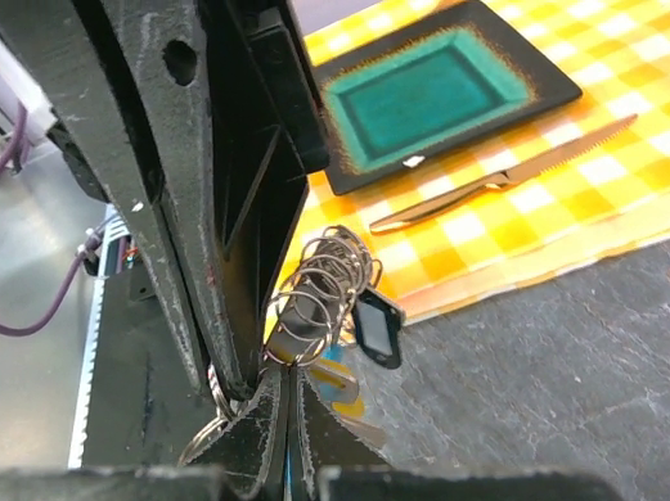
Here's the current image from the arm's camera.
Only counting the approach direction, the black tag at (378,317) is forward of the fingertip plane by 26 millimetres.
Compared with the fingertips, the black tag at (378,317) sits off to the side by 29 millimetres right.
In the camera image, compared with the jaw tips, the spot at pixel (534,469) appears lower.
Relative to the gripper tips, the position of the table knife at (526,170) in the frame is higher.
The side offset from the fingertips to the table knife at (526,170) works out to 178 millimetres right.
